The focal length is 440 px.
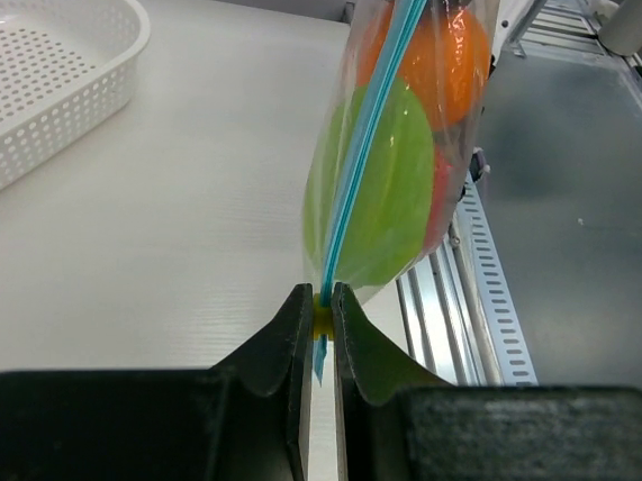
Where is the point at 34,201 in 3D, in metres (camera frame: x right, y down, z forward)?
(-0.268, -0.036, 0.405)

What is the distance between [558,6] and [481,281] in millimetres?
732

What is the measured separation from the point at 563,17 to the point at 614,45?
0.364ft

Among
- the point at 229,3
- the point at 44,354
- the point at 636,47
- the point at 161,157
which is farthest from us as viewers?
the point at 636,47

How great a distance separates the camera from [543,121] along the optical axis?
66.9 cm

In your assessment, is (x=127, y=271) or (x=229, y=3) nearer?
(x=127, y=271)

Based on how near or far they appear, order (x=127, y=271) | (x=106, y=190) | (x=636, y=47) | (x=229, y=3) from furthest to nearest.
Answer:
(x=636, y=47) → (x=229, y=3) → (x=106, y=190) → (x=127, y=271)

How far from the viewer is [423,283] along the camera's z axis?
1.529 feet

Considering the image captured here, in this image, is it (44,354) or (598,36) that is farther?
(598,36)

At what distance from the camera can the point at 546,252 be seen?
53.2 centimetres

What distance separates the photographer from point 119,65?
1.332 feet

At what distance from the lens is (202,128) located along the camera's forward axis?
499 millimetres

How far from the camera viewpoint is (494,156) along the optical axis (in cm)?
60.0

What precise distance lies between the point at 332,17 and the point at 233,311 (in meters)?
0.544

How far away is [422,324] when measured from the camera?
1.450 feet

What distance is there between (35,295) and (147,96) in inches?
10.15

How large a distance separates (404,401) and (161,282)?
15.47 inches

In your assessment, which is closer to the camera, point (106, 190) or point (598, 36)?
point (106, 190)

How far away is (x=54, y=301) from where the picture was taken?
0.365m

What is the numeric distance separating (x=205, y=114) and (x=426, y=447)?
526 millimetres

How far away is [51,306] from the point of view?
0.362 m

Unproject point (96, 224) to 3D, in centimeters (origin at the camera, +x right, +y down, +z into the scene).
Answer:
(-21.1, -1.5, 40.9)

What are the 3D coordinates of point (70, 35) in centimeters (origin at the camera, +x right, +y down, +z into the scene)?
(-29.7, -24.3, 51.4)
